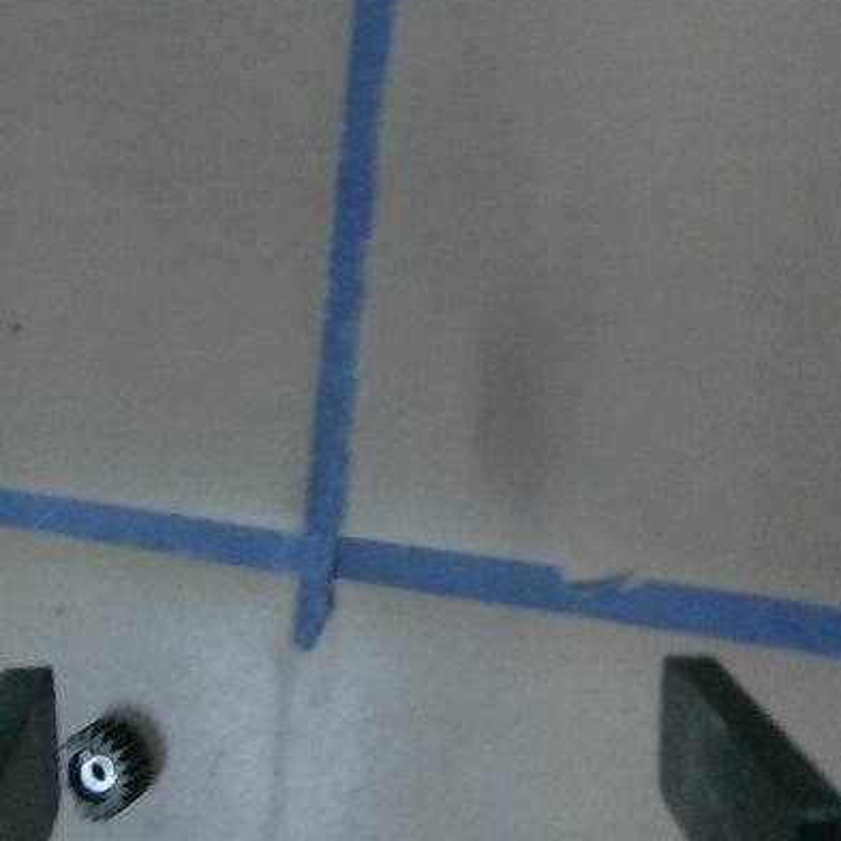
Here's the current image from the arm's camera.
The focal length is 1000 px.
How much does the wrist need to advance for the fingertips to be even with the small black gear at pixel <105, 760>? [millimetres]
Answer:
80
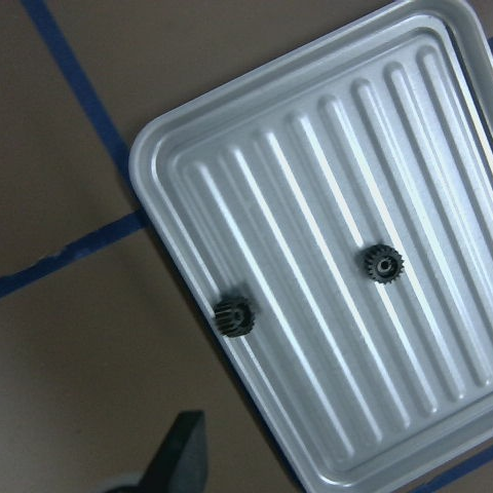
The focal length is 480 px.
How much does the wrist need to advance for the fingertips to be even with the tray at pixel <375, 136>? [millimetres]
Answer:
119
